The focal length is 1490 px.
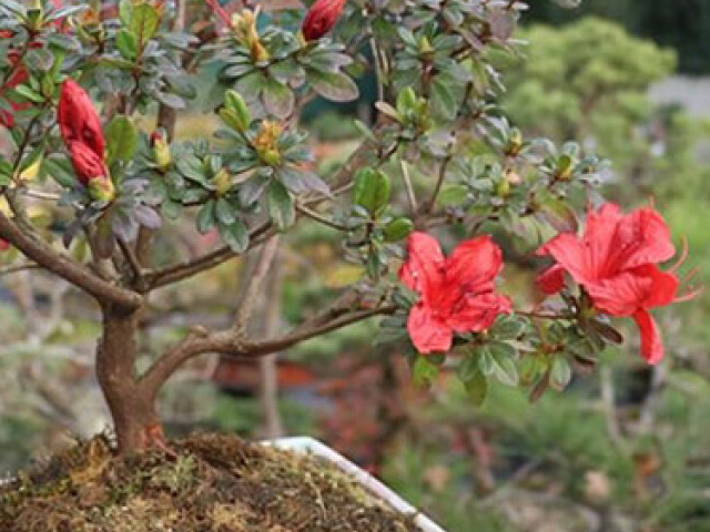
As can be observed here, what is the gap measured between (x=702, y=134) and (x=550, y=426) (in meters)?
2.48

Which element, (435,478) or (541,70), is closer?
(435,478)

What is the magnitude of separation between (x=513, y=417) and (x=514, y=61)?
1.44 metres

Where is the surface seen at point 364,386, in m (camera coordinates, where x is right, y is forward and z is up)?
(0.02, 3.14, -0.25)

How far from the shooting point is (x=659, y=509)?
2.40 m

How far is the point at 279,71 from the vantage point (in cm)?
91

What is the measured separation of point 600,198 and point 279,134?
0.91ft

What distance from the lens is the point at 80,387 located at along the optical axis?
2954mm

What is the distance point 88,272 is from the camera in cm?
100

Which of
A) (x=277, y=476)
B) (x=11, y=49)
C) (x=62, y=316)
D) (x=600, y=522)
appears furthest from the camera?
(x=62, y=316)

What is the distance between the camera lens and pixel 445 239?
4.00 meters

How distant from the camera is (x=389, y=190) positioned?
3.13 ft

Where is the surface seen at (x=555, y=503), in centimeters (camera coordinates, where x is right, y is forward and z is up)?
(44, 332, -52)

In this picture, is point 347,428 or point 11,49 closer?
point 11,49

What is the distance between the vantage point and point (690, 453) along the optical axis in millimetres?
2408

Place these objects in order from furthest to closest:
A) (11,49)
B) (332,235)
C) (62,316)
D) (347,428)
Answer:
(62,316), (347,428), (332,235), (11,49)

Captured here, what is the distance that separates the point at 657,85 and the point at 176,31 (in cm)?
628

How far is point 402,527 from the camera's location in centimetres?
104

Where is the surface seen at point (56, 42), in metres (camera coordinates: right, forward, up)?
(-0.18, 0.89, 0.13)

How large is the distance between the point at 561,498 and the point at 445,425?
1.21 feet

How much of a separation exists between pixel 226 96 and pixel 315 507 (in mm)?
312

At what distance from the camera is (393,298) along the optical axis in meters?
0.95

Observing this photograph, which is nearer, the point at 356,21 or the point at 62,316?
the point at 356,21
